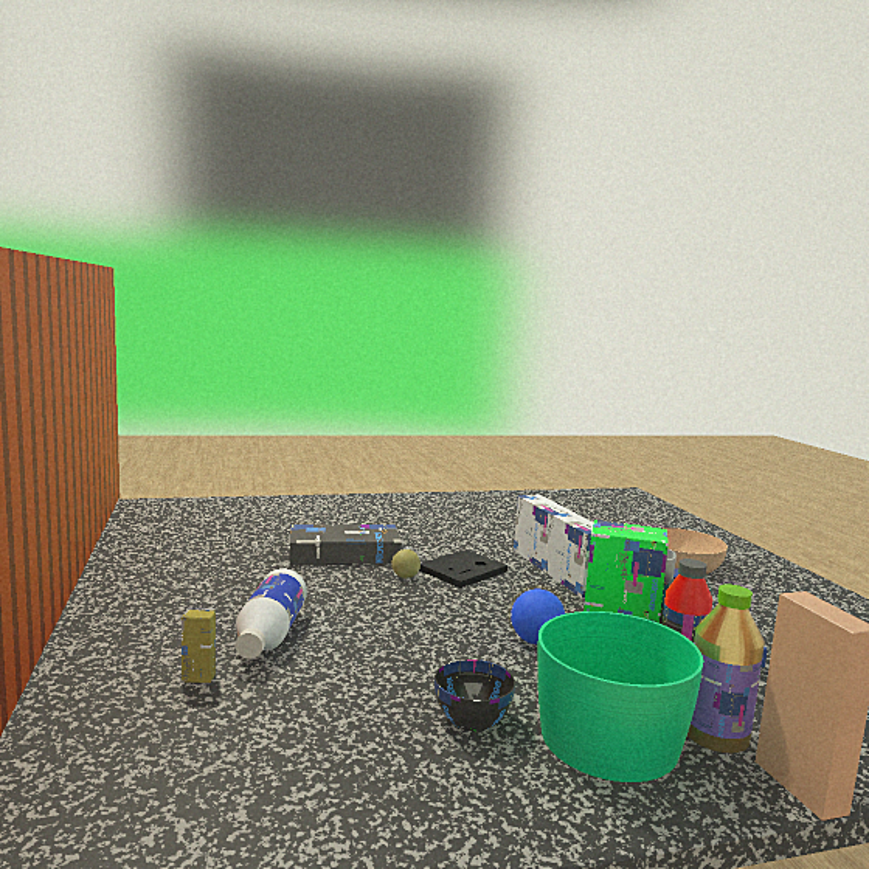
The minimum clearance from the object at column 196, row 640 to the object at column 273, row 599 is 21 mm.
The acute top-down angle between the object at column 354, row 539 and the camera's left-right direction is 10°.
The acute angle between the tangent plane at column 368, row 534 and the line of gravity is 89°.
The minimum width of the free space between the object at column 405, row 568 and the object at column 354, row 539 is 35 mm.
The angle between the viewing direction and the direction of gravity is 80°.
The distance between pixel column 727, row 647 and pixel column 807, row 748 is 101 mm.
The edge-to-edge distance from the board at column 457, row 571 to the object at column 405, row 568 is 15 mm.
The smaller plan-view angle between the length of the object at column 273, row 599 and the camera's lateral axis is 87°.
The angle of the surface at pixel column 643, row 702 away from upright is 3°.
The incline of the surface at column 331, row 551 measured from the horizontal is 90°.
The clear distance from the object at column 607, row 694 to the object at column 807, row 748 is 58 mm.
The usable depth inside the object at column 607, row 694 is 91 mm.
